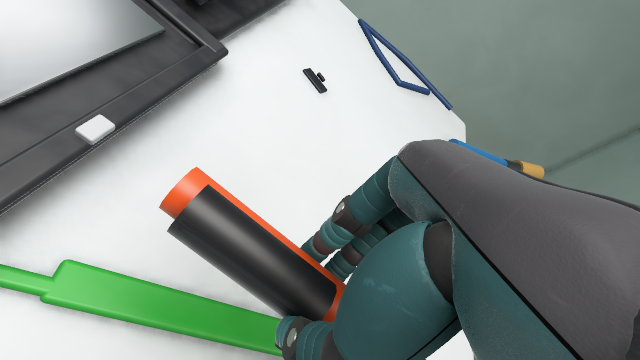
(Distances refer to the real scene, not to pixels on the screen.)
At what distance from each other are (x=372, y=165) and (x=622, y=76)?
178.5cm

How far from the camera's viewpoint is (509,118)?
182.3 cm

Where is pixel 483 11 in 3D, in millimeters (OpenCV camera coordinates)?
(779, -803, 1545)

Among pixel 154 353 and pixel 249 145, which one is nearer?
pixel 154 353

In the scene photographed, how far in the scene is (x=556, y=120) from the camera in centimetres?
175.3

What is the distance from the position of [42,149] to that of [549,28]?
1.926m

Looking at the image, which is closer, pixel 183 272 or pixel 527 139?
pixel 183 272

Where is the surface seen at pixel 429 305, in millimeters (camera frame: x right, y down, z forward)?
(26, 30, 76)

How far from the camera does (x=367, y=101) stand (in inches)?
22.38

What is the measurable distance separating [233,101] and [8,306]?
262 millimetres

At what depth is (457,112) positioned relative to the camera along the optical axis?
1892mm

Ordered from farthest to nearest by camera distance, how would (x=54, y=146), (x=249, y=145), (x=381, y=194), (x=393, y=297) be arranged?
1. (x=249, y=145)
2. (x=54, y=146)
3. (x=381, y=194)
4. (x=393, y=297)

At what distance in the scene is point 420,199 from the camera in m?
0.097

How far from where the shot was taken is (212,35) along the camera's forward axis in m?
0.379

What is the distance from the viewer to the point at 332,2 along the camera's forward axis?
0.695m

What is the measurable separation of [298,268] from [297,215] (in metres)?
0.196

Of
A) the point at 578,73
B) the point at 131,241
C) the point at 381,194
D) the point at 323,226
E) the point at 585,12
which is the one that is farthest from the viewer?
the point at 578,73

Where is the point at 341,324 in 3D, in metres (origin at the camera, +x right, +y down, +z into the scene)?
(0.006, 0.041, 0.093)

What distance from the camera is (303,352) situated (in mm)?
117

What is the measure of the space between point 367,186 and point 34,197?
0.748 feet

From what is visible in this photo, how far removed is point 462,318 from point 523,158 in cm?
222.9

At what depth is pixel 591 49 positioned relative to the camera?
59.43 inches

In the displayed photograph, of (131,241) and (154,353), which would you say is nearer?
(154,353)
